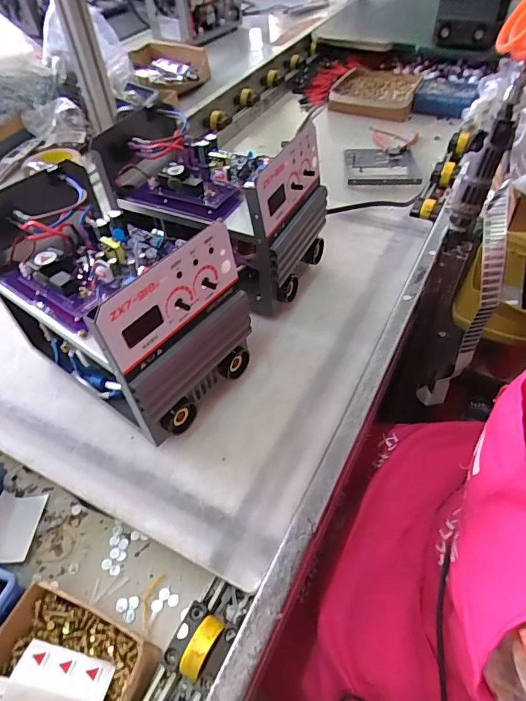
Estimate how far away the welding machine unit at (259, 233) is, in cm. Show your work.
Endpoints: (106, 189), (326, 189)
True span ≈ 29.1 cm
Span in the image = 326 − 106 = 220 px
Focal length ≈ 440 px
Distance = focal length × true span ÷ span in the image = 440 × 29.1 ÷ 220 = 58.2 cm
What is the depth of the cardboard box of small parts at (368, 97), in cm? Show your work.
Endpoints: (331, 88), (413, 101)
True span ≈ 22.6 cm
Span in the image = √((413 − 331)² + (101 − 88)²) = 83 px
Distance = focal length × true span ÷ span in the image = 440 × 22.6 ÷ 83 = 119.8 cm
